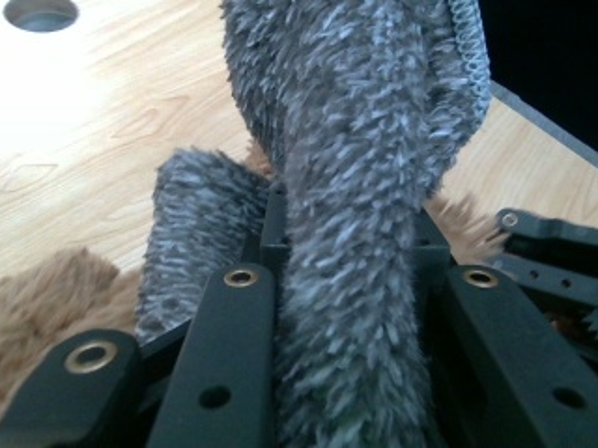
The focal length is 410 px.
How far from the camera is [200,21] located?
1.131 ft

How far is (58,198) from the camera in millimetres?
237

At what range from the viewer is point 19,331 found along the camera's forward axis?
7.76 inches

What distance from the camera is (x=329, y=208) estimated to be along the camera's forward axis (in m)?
0.073

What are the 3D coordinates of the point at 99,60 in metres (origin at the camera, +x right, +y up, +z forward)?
(-0.145, 0.119, 0.299)

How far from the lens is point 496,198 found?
0.303 metres

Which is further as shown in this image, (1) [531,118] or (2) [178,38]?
(1) [531,118]

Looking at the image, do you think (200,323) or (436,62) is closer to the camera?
(200,323)

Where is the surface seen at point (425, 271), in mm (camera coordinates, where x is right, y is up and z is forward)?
(26, -10, 82)

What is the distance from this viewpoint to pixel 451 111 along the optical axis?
0.101 meters

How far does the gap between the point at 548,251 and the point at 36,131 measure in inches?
11.32

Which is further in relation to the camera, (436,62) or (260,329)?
(436,62)

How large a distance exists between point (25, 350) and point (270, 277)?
175mm

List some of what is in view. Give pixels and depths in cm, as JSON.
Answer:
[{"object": "grey garment", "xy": [355, 176], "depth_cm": 7.3}]

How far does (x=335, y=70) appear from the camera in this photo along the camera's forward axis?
79mm

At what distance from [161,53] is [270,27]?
0.258 m

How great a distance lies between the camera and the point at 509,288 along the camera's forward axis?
0.072m

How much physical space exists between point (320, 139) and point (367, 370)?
0.042 metres
